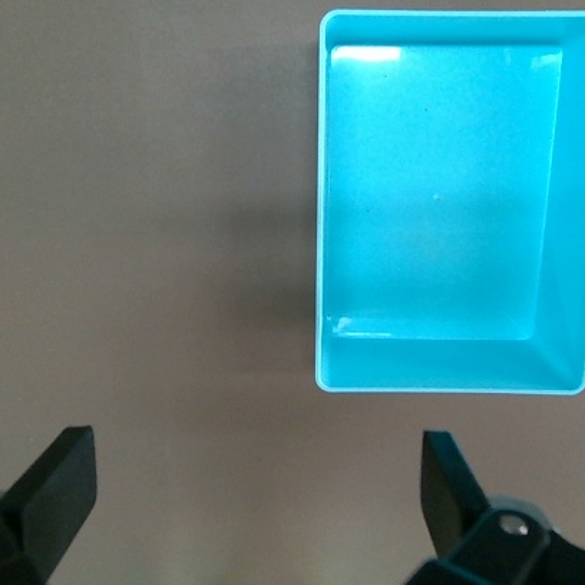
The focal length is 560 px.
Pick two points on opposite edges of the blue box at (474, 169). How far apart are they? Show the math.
Physical size ≈ 31.5 cm
Edge pixels: (471, 391), (477, 12)
Size in pixels = √((477 - 471)² + (391 - 12)²) = 379 px
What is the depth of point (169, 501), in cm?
63.9
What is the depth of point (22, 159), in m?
0.555
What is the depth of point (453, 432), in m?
0.609
